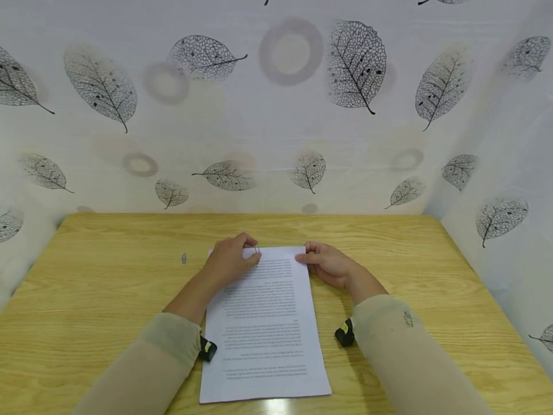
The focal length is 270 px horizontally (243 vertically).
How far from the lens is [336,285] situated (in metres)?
0.57

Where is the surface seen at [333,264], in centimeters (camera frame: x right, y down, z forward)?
(11.3, 12.5, 55.2)

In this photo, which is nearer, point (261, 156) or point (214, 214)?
point (261, 156)

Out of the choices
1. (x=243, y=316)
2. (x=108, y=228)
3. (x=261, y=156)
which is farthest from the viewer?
(x=108, y=228)

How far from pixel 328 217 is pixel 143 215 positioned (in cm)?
49.3

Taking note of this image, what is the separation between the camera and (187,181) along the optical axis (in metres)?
0.62

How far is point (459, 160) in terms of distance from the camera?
2.237 ft

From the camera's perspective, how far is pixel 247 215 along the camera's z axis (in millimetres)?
724

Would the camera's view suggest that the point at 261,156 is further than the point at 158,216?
No

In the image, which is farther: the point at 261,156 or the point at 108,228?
the point at 108,228

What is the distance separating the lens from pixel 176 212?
0.71 m

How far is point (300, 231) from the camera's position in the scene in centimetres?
69.4

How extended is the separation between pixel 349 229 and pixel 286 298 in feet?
0.89

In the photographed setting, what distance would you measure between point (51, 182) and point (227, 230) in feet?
1.37

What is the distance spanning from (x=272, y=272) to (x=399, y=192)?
0.39 meters

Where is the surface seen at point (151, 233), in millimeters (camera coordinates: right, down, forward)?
(-309, 70, 653)

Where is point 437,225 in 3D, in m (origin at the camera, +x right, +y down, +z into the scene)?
(0.418, 0.053, 0.741)

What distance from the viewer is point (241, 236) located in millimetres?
560

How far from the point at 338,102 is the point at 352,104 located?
0.03m

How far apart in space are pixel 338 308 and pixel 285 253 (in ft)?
0.53

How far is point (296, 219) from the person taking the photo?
72.6cm

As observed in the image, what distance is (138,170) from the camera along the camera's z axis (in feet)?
1.89

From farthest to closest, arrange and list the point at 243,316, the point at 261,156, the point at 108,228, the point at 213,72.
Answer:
the point at 108,228 > the point at 261,156 > the point at 243,316 > the point at 213,72
